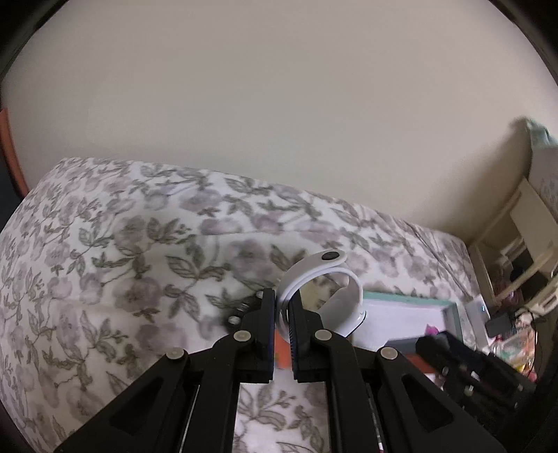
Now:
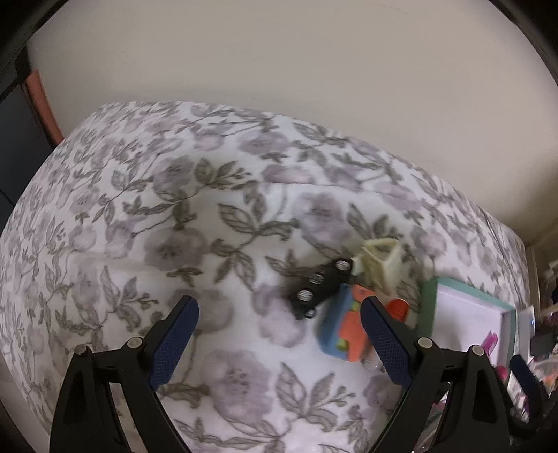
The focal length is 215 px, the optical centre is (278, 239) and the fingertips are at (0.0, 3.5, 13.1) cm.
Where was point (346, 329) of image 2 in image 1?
[277, 344]
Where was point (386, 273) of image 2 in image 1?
[303, 296]
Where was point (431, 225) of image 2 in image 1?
[350, 250]
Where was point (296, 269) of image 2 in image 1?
[230, 302]
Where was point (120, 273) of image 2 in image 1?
[95, 315]
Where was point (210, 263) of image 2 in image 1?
[164, 303]
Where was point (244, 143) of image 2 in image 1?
[185, 201]
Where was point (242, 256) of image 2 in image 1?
[188, 296]
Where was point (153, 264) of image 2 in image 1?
[121, 307]
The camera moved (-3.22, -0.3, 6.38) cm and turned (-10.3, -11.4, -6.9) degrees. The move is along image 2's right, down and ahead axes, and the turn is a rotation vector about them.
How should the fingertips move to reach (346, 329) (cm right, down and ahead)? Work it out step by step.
In image 1: (277, 344)
Lens distortion: too large to triangulate
Depth by eye ≈ 17.0 cm
Right of the camera ≈ 6.0 cm
Down from the camera ≈ 8.0 cm
From the fingertips = (right, down, depth) - fingertips = (6.0, 8.0, 17.0) - (0.0, 3.5, 13.1) = (6.0, 4.5, 3.9) cm
Would closing now pinch that exact spot? no
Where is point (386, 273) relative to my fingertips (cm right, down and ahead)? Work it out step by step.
In image 1: (303, 296)
Lens distortion: too large to triangulate
Depth by eye ≈ 17.1 cm
Right of the camera ≈ 9.6 cm
Down from the camera ≈ 3.0 cm
From the fingertips = (right, down, depth) - fingertips = (9.6, 3.0, 17.1) - (0.0, 3.5, 13.1) = (9.6, -0.5, 4.0) cm
Would closing now pinch that exact spot? no
